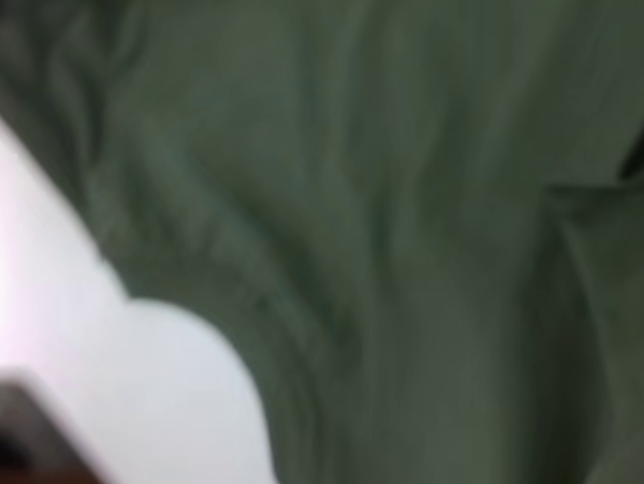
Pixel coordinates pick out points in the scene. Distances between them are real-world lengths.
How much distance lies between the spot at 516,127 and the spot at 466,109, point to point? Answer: Between the spot at 516,127 and the spot at 466,109, the distance is 2.2 cm.
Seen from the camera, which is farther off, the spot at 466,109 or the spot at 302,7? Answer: Of the spot at 466,109 and the spot at 302,7, the camera is farther from the spot at 302,7.
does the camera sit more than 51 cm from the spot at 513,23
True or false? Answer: False
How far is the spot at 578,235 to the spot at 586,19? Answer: Taking depth into account, the spot at 578,235 and the spot at 586,19 are 7.0 cm apart.
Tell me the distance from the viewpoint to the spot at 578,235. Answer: The z-distance from the camera to the spot at 578,235 is 25.1 cm.
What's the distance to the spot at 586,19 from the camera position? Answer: In this image, the depth of the spot at 586,19 is roughly 25.7 cm.
